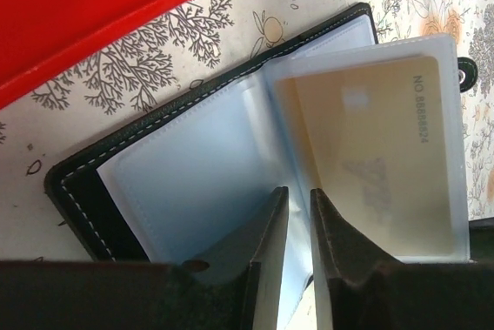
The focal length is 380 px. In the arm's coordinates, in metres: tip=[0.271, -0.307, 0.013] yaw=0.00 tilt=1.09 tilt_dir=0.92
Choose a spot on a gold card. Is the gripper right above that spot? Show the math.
Gold card: at (362, 111)
Where the gripper would land: (288, 192)
Error right in the picture ≈ 0.003 m
Error up in the picture ≈ 0.033 m
Picture right, in the arm's axes = (cos(yaw), sin(yaw)) = (cos(0.00), sin(0.00)) = (1.000, 0.000)
Picture up, in the arm's axes = (-sin(yaw), cos(yaw)) = (0.000, 1.000)
Move = error right × picture right + error up × picture up = 0.003 × (1.000, 0.000) + 0.033 × (0.000, 1.000) = (0.003, 0.033) m
New position = tip + move = (0.271, -0.307) + (0.003, 0.033) = (0.274, -0.274) m
Length of the move = √(0.003² + 0.033²) = 0.033 m
Lined up (within 0.02 m)? 0.033 ≥ 0.02, so no
